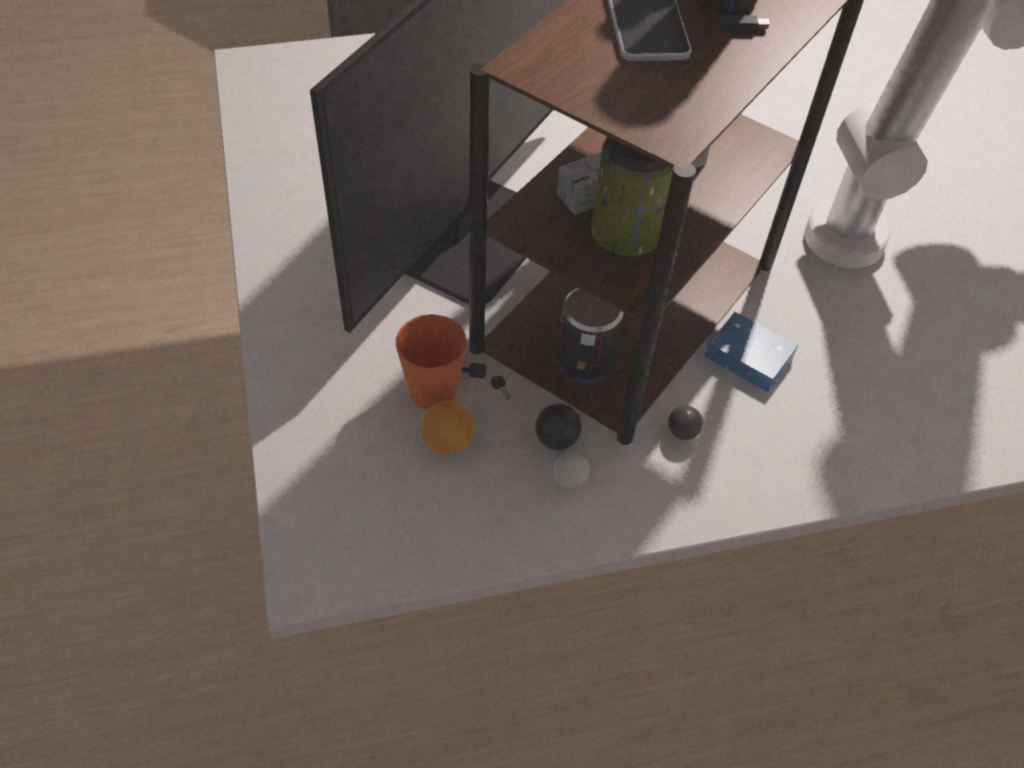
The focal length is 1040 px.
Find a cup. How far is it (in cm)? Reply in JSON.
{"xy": [431, 351], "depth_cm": 129.8}
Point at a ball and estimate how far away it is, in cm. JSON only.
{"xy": [685, 422], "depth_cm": 125.0}
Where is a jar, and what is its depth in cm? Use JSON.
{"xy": [629, 200], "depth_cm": 108.9}
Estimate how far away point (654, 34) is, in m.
1.039
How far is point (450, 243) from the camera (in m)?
1.455
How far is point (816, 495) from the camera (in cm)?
124.0
